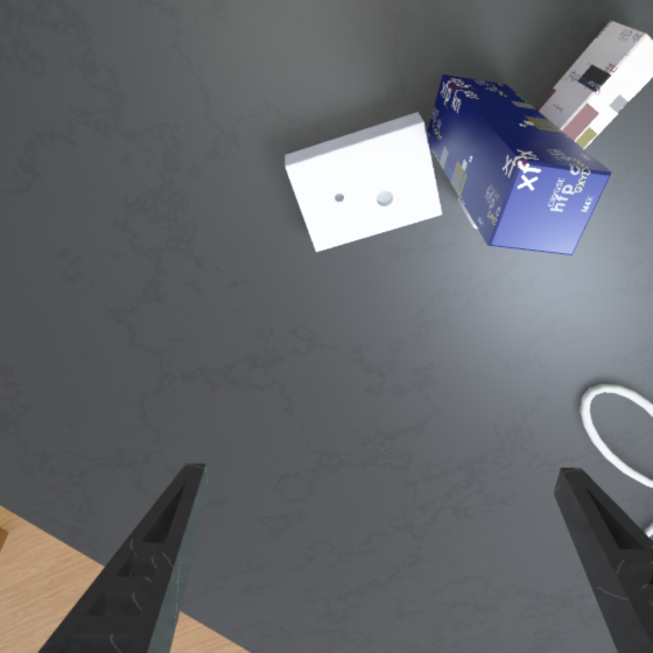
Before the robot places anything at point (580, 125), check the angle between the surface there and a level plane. 0°
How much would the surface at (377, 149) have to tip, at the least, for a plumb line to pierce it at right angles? 0°
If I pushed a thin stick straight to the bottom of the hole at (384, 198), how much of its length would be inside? 0.5 cm
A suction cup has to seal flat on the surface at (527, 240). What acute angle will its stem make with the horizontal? 90°
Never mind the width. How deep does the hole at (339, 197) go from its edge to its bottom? 0.6 cm
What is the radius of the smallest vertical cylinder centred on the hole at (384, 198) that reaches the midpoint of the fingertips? 2.3 cm
